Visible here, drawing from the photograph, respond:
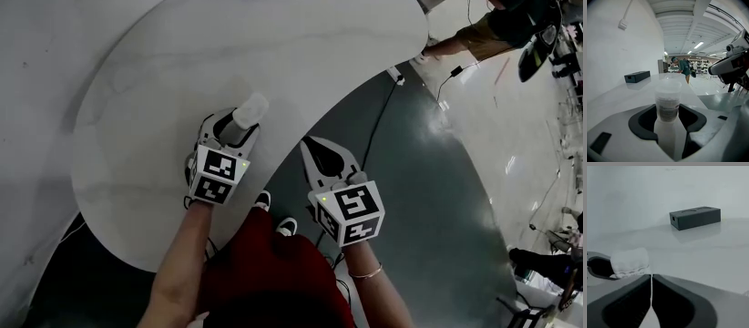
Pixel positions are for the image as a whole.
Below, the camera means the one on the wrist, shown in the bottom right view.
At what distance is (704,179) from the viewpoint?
59.6 cm

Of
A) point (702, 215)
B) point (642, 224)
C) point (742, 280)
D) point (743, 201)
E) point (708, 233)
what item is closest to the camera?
point (742, 280)

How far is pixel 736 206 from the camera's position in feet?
2.41

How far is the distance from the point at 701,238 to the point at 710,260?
0.15m

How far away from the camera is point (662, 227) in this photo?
0.61 m

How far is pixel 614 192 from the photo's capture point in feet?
1.65

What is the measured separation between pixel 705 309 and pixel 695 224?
51.3cm

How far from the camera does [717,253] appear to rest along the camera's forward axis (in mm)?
331

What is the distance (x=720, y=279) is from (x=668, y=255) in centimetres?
16.4

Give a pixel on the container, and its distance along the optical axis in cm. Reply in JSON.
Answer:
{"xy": [628, 263], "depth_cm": 20.6}

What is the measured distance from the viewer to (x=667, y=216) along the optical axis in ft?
2.09

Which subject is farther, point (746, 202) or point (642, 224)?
point (746, 202)

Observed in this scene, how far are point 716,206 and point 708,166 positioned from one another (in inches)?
10.15

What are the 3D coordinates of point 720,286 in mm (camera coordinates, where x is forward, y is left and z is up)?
(227, -107, -83)

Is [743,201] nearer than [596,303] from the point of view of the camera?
No

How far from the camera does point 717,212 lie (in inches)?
21.57

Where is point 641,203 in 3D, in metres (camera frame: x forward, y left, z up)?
(0.568, 0.145, 0.238)

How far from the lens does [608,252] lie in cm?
39.8
